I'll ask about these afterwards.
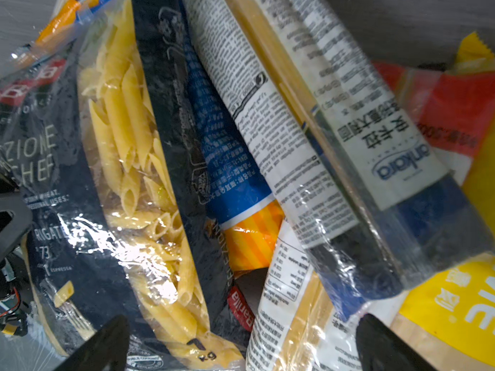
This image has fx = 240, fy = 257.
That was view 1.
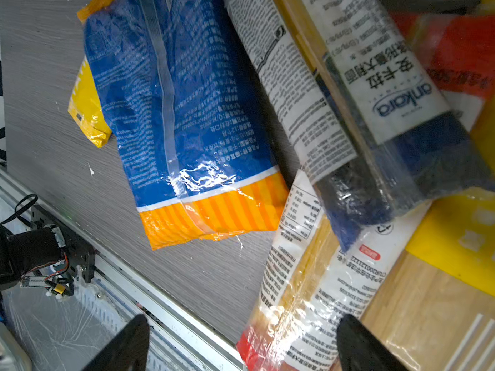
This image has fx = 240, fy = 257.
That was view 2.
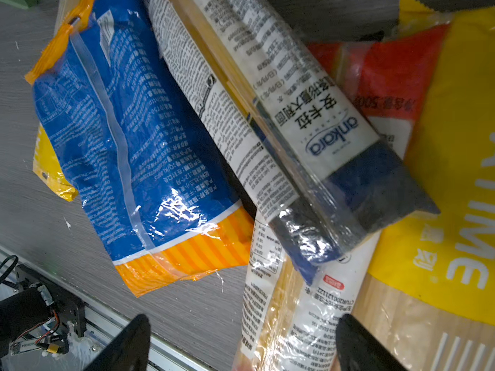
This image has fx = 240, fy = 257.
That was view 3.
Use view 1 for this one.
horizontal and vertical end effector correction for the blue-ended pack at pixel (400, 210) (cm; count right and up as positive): (+7.4, +2.9)
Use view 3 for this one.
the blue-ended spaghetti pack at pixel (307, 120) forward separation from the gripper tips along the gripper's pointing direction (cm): 6.2
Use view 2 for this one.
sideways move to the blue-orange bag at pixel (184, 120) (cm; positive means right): -4.8
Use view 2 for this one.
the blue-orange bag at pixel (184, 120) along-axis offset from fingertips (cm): 13.9
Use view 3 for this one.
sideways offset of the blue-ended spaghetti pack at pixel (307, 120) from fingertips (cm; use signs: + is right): +3.3
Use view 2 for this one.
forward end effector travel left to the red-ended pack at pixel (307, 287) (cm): 5.8
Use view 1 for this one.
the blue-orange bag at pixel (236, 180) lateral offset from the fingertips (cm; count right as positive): -0.5
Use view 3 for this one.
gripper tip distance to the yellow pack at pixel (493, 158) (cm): 13.3
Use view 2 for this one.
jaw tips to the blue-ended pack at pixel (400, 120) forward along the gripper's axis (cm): 5.7
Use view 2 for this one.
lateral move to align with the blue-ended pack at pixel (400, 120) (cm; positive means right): +7.8
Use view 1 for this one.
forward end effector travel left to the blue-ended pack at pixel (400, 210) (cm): 3.3
